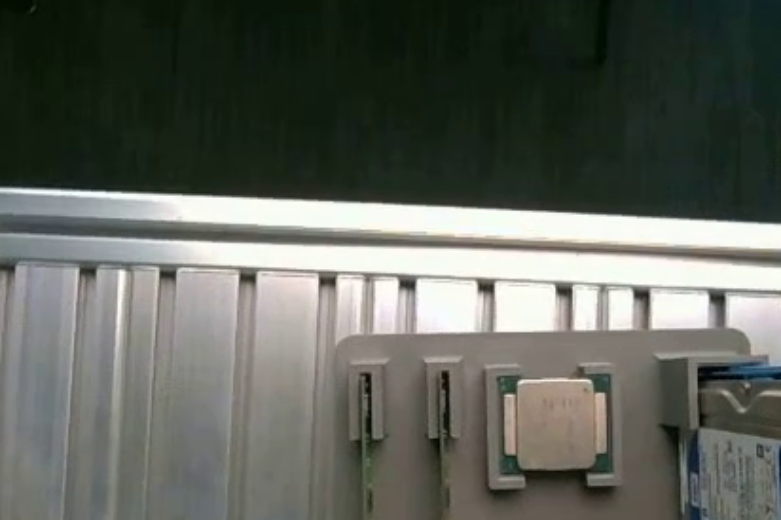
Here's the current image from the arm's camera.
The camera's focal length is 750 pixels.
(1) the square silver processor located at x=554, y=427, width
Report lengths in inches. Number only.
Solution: 1.5
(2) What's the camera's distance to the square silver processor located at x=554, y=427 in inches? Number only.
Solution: 14.0
